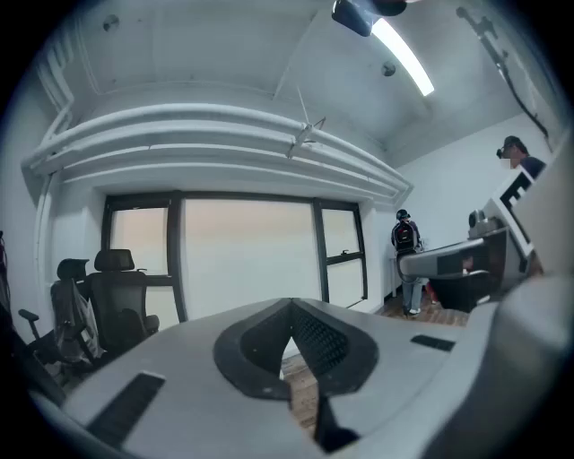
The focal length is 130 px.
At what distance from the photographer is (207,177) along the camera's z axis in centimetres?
109.2

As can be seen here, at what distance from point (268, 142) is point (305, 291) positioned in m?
1.755

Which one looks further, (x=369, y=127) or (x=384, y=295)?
(x=369, y=127)

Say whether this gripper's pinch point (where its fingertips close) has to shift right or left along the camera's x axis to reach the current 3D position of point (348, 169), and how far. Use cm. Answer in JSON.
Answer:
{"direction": "right", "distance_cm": 75.8}

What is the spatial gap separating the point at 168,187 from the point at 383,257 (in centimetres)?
319.0

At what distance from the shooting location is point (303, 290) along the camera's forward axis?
1690 mm

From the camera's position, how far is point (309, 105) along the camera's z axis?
1.718m

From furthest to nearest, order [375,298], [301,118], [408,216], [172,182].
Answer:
1. [375,298]
2. [408,216]
3. [301,118]
4. [172,182]

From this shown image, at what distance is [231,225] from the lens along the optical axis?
4.762 ft

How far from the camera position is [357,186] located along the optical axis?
6.571ft

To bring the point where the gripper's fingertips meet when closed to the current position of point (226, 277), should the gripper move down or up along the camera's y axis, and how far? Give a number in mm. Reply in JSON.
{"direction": "down", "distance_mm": 458}

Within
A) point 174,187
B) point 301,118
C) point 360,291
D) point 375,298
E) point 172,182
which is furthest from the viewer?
point 360,291

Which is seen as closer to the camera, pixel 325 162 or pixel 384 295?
pixel 325 162

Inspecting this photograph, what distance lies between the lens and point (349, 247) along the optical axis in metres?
2.163

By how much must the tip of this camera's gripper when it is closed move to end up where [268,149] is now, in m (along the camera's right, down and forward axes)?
(-0.193, -0.794, 1.010)

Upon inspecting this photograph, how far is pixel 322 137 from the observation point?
40.45 inches

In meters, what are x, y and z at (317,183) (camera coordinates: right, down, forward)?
(0.367, -0.592, 1.633)

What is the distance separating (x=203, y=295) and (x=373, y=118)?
394.4 cm

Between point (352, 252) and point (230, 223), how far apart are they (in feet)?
6.365

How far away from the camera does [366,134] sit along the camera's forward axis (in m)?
2.372

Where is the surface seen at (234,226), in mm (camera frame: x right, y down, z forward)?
(-614, -41, 1462)

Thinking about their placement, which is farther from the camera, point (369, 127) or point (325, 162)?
point (369, 127)

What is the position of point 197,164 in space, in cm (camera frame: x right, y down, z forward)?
(-86.4, -62.3, 106.5)

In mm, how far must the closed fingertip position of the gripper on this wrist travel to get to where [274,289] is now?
1578

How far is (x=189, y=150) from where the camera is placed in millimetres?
954

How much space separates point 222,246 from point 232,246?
108 millimetres

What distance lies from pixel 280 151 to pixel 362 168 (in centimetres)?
112.4
